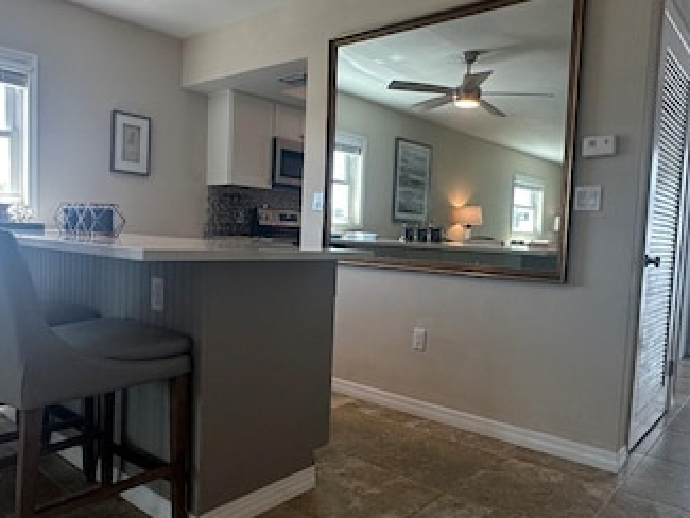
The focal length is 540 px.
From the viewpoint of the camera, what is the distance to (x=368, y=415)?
3053mm

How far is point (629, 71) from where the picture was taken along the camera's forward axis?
2.31m

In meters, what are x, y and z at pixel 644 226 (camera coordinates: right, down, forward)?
(1.33, -0.14, 2.36)

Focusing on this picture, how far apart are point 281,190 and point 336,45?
2.00 m

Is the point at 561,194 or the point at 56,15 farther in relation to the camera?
the point at 56,15

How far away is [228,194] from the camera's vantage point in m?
4.86

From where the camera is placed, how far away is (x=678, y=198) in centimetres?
297

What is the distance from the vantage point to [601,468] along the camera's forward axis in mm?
2362

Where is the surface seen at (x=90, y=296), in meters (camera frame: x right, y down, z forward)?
(-1.02, 0.15, 2.20)

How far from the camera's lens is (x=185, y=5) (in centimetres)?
379

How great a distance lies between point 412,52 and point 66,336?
2.31 meters

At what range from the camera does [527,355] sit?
262 cm

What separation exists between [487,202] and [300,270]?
4.47 ft

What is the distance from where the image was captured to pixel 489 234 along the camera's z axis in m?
2.86

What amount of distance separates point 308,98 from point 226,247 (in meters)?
1.96

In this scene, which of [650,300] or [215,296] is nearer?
[215,296]

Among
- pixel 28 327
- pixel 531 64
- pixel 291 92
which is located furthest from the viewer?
pixel 291 92

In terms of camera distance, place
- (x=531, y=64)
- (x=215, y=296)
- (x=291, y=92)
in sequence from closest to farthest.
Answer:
(x=215, y=296) → (x=531, y=64) → (x=291, y=92)

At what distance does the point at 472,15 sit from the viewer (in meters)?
2.76

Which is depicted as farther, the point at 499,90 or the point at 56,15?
the point at 56,15

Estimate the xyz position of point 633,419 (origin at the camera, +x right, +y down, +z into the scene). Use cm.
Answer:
(140, 78, 256)

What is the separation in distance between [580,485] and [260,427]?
1.37 meters

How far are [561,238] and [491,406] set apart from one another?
930 millimetres
